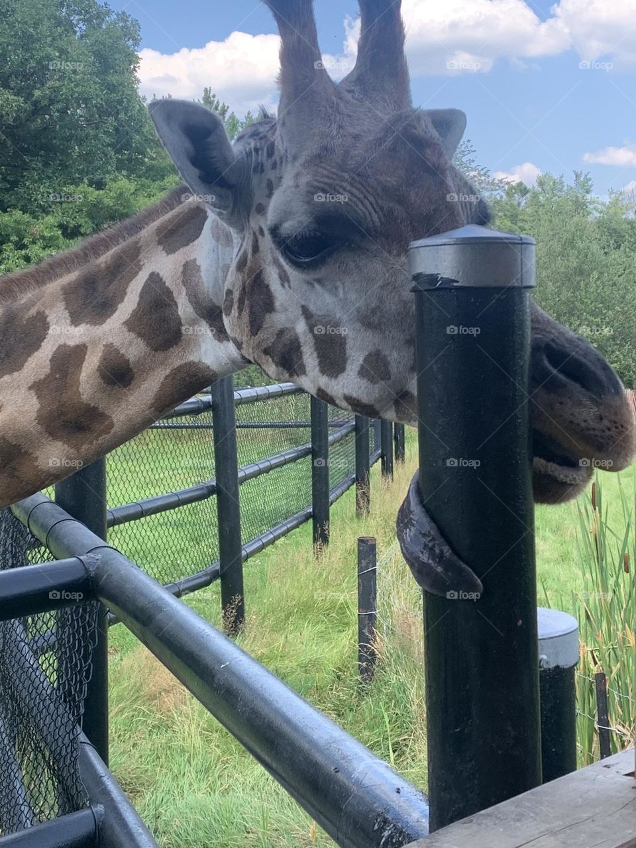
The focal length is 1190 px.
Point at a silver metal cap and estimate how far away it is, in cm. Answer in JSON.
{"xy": [472, 260], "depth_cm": 108.8}
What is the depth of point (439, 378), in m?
1.101
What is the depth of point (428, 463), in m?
1.115
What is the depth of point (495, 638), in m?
1.102
